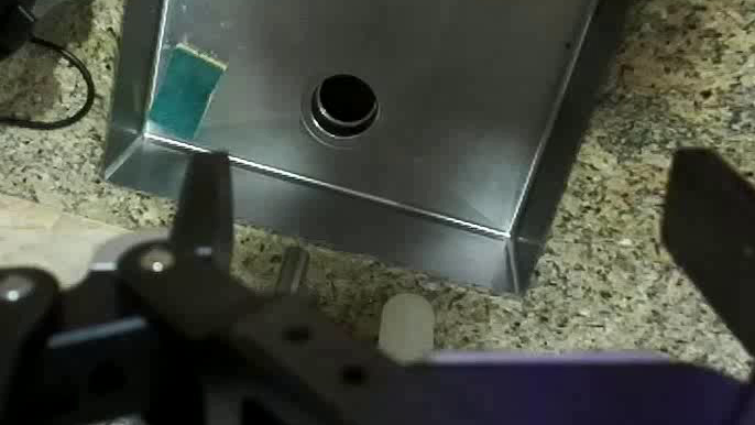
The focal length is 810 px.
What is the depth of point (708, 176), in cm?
14.5
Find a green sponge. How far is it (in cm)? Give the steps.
Pixel: (194, 71)
Endpoints: (165, 130), (200, 51)
Size in the image = sqrt((200 - 165)^2 + (130 - 51)^2) = 86 px
Physical size: about 11.8 cm
Distance = focal length * physical size / size in the image = 810 * 11.8 / 86 = 111.1 cm
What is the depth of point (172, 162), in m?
1.046
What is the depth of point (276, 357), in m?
0.087
